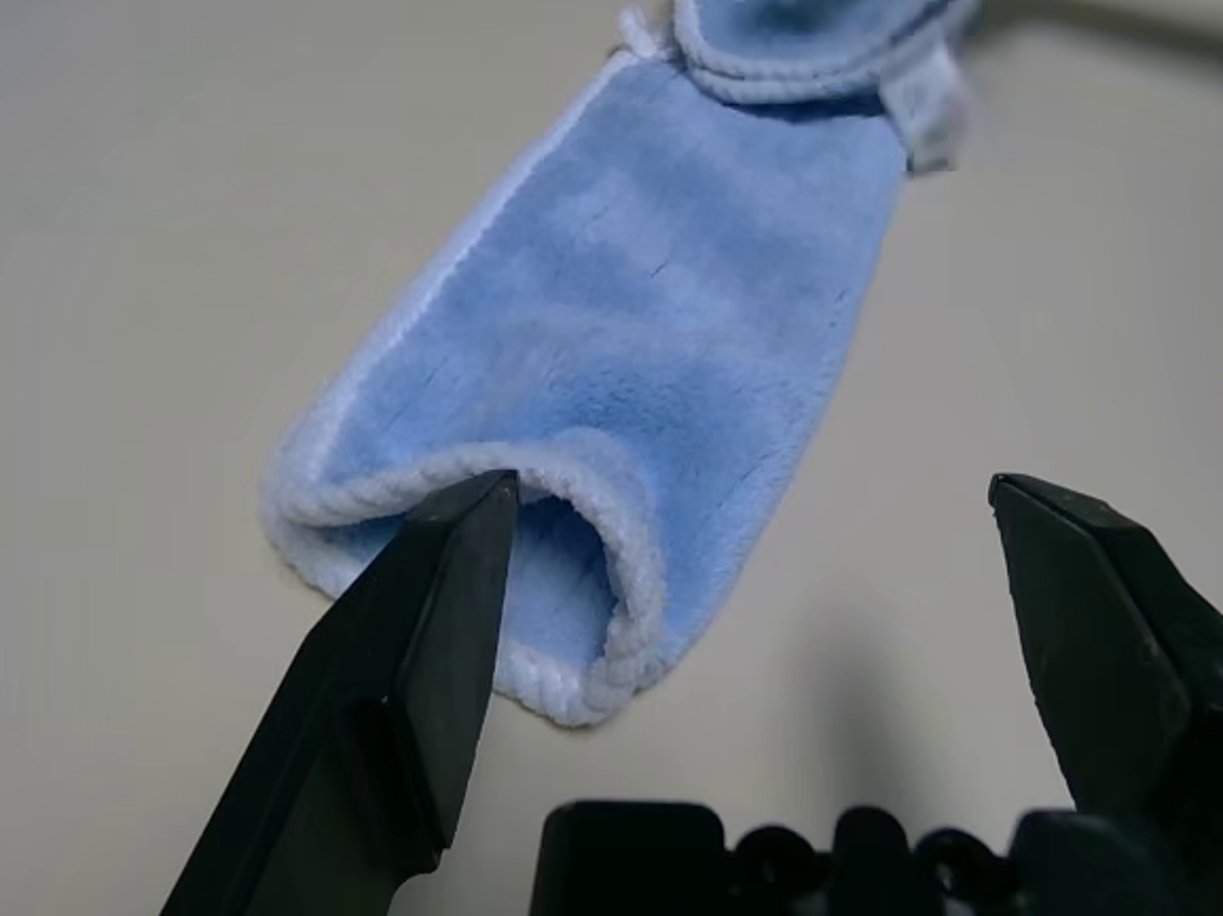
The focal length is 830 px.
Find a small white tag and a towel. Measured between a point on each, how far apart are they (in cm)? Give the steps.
Small white tag: at (927, 100), depth ≈ 21.7 cm
Towel: at (731, 240), depth ≈ 19.2 cm
Gap in the image plane ≈ 6.8 cm
Depth gap = 21.7 − 19.2 = 2.5 cm
Straight-line distance = √(gap in the image plane² + depth gap²) = √(6.8² + 2.5²) = 7.2 cm
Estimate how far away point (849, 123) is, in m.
0.220
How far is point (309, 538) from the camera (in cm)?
15.3
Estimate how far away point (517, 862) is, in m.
0.137
